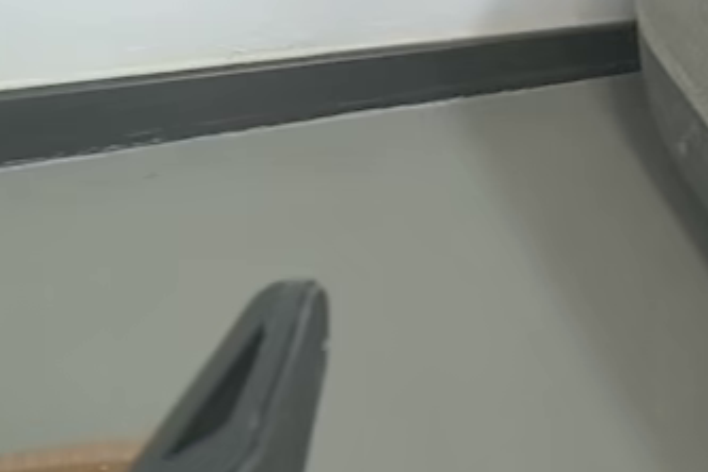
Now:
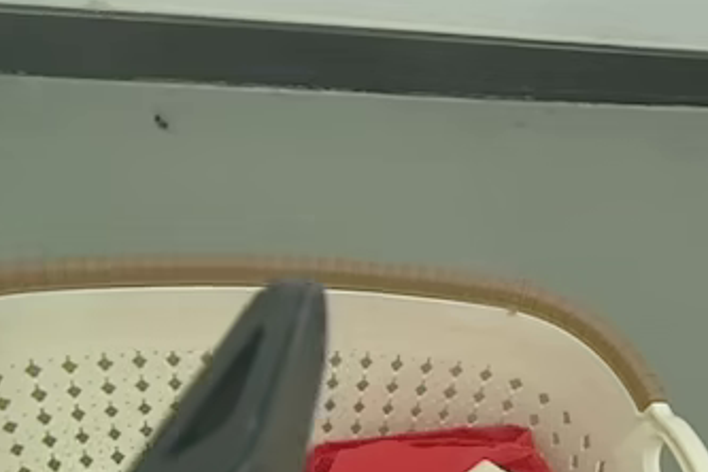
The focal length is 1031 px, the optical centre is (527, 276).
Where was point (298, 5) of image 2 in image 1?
out of view
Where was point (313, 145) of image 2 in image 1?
out of view
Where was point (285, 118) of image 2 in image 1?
out of view
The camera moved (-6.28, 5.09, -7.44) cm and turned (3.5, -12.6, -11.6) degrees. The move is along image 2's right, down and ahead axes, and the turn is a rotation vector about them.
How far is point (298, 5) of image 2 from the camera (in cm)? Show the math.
In image 1: out of view, so can't triangulate
Depth ≈ 62.0 cm
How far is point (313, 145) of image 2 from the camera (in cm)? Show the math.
In image 1: out of view, so can't triangulate
Depth ≈ 63.4 cm
